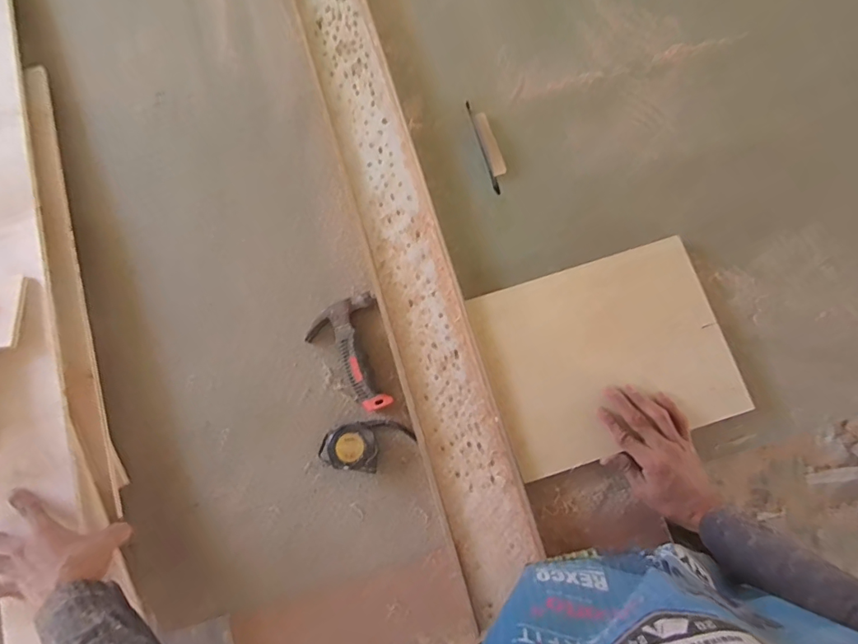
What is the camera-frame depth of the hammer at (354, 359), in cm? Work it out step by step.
Opposite edges: (346, 297), (367, 412)
Physical size across the line of sight ≈ 16.1 cm
Size in pixels = sqrt((367 - 346)^2 + (412 - 297)^2) = 117 px
Focal length ≈ 460 px
Distance from the camera = focal length * physical size / size in pixels = 460 * 16.1 / 117 = 63.3 cm
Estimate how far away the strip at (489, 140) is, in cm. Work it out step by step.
Opposite edges: (478, 112), (501, 175)
Physical size across the line of sight ≈ 10.2 cm
Size in pixels = sqrt((501 - 478)^2 + (175 - 112)^2) = 67 px
Distance from the camera = focal length * physical size / size in pixels = 460 * 10.2 / 67 = 70.0 cm
